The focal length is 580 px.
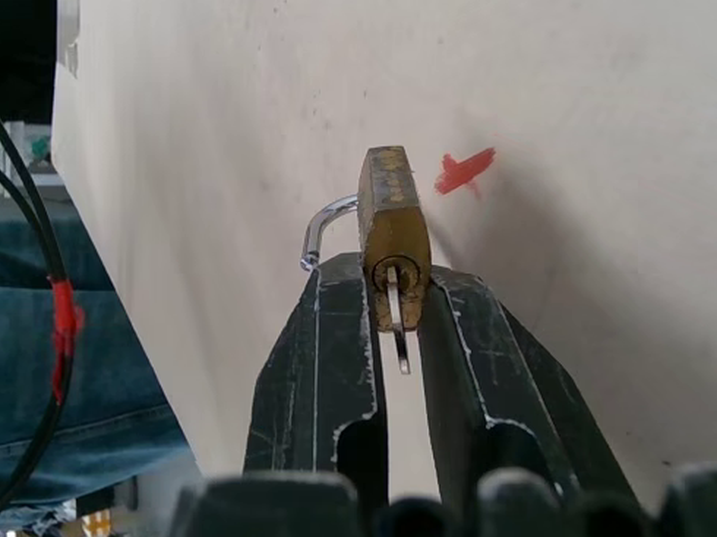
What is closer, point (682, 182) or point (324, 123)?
point (682, 182)

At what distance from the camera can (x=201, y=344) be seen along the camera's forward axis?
232mm

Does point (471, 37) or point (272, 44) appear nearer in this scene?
point (471, 37)

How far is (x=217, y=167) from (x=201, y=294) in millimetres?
53

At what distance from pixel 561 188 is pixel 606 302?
2.0 cm

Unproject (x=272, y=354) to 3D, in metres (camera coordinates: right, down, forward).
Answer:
(-0.011, 0.011, 0.073)

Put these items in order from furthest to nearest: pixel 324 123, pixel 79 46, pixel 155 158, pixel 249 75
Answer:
pixel 79 46 > pixel 155 158 > pixel 249 75 > pixel 324 123

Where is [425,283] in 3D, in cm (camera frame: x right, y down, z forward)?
(1.1, 0.2, 9.8)

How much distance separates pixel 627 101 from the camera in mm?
85

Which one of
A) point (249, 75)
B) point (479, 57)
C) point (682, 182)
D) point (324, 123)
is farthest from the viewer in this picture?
point (249, 75)

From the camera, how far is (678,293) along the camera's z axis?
8.1 centimetres

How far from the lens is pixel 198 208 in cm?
22.5

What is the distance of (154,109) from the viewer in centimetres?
26.2

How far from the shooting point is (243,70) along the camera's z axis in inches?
7.31

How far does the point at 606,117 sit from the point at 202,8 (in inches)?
6.70

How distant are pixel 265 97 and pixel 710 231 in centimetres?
13.3

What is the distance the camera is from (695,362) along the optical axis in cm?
8.0

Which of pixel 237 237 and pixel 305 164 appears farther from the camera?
pixel 237 237

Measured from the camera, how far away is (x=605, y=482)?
0.220 ft

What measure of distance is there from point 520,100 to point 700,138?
3.2cm

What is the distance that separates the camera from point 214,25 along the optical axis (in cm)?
20.1

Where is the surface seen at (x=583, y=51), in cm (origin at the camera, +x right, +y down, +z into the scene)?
(3.5, -3.4, 9.0)

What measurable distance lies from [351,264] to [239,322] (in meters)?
0.110
